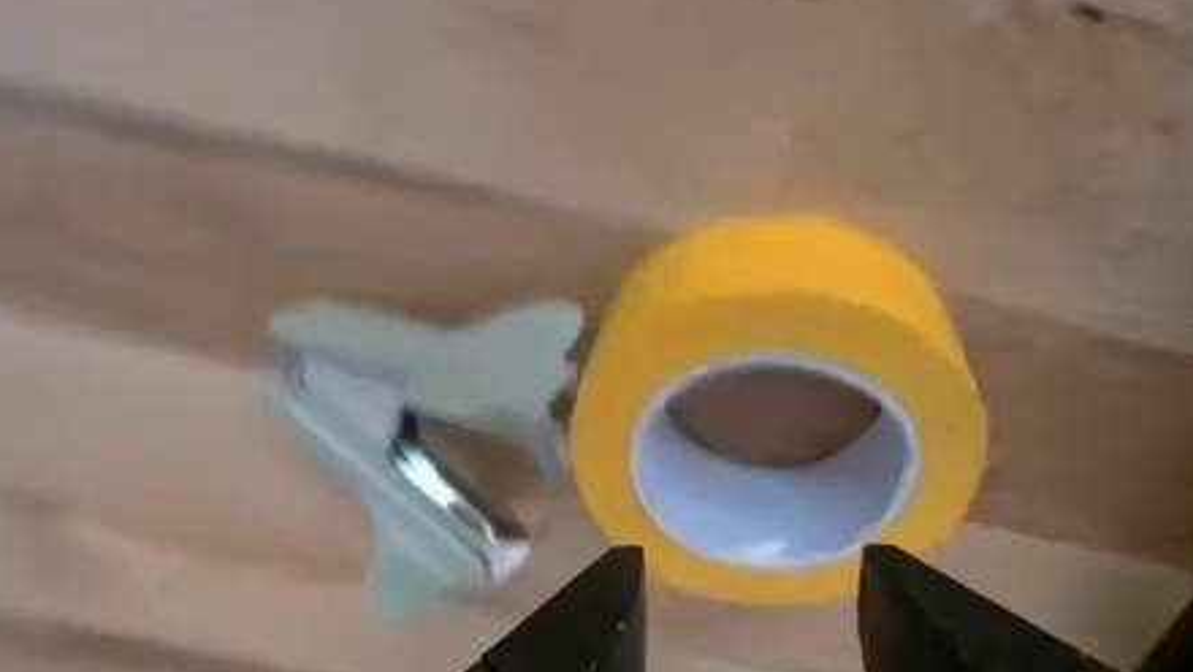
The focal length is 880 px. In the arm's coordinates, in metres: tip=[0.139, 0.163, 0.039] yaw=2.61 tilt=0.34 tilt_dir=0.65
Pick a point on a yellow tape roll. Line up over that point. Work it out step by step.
Yellow tape roll: at (768, 291)
Going straight down, the gripper lands at: (783, 340)
Gap right in the image ≈ -0.003 m
Gap up in the image ≈ 0.024 m
Image right, in the arm's axes = (cos(yaw), sin(yaw)) = (cos(2.61), sin(2.61)) = (-0.862, 0.507)
Image up, in the arm's axes = (-sin(yaw), cos(yaw)) = (-0.507, -0.862)
Move = gap right * image right + gap up * image up = -0.003 * (-0.862, 0.507) + 0.024 * (-0.507, -0.862) = (-0.010, -0.022) m
Target = tip + move = (0.139, 0.163) + (-0.010, -0.022) = (0.129, 0.141) m
Length of the move = sqrt((-0.010)^2 + (-0.022)^2) = 0.024 m
Lined up to begin with (within 0.02 m)? 0.024 >= 0.02, so no
